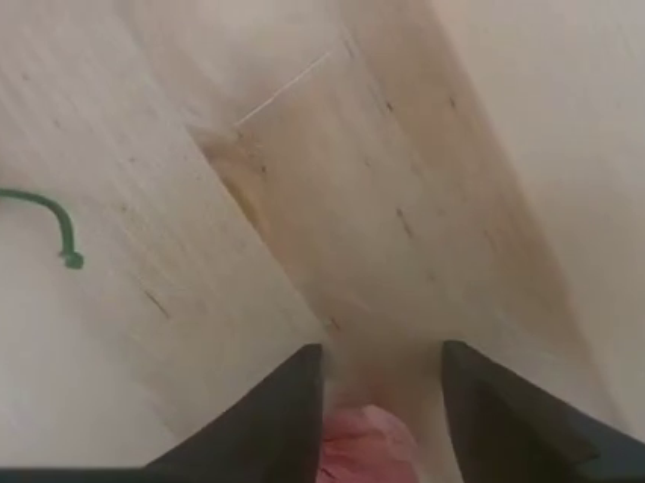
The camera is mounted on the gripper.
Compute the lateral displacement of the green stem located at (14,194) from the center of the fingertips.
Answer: Left by 3.1 in
